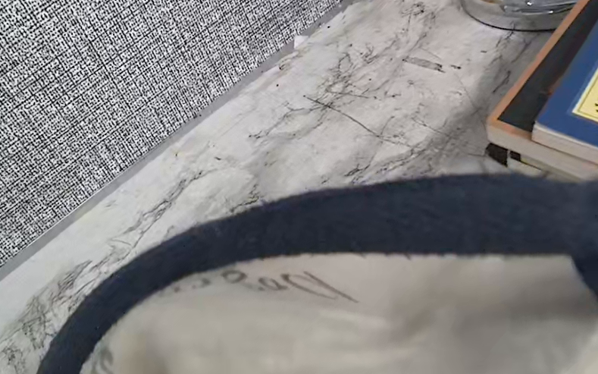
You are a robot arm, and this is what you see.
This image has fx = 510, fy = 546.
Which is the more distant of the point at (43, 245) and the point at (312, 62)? the point at (312, 62)
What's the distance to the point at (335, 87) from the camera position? 54.6 centimetres
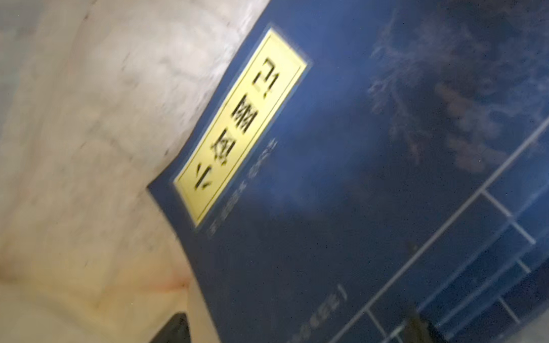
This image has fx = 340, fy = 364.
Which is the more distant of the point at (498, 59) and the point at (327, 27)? the point at (327, 27)
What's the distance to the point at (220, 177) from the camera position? 15.5 centimetres
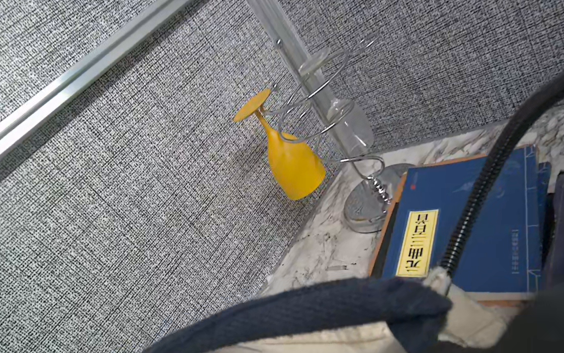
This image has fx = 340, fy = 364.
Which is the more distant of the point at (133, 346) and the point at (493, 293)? the point at (133, 346)
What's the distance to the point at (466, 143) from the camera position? 61.7 centimetres
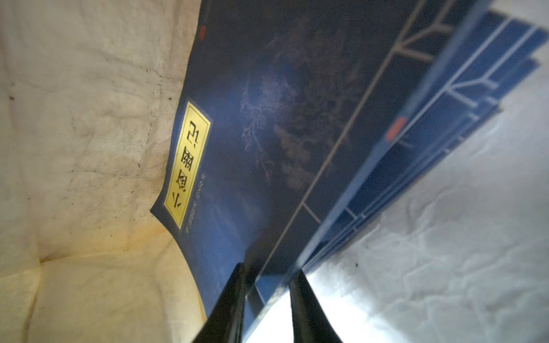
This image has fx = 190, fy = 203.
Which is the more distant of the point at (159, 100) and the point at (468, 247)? the point at (159, 100)
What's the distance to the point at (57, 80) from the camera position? 10.3 centimetres
